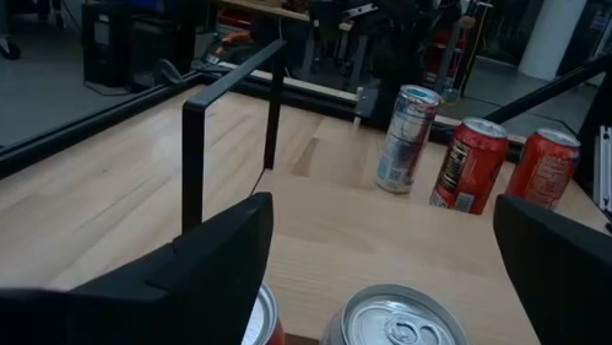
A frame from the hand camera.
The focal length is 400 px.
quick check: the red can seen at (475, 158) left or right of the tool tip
right
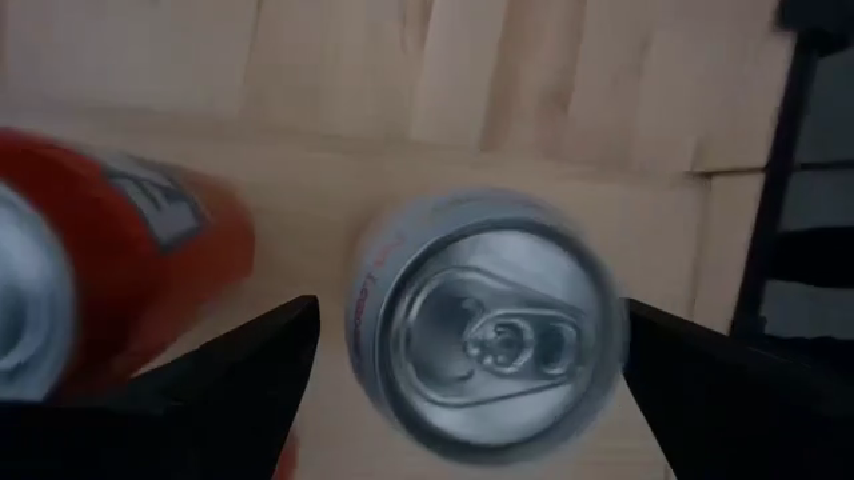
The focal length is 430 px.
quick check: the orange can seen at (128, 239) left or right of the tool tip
left
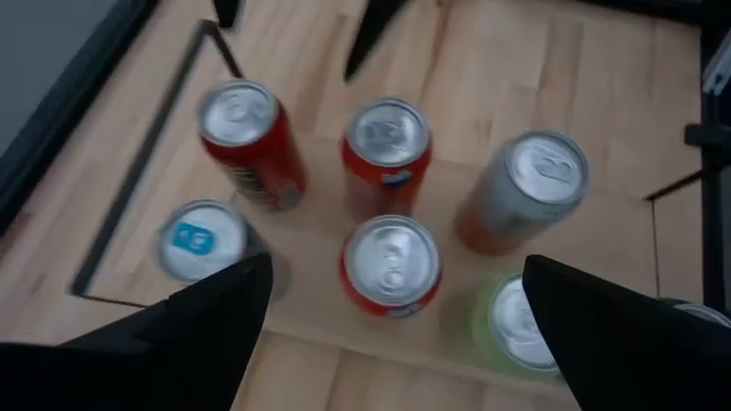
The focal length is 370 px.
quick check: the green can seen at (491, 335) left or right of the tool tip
right
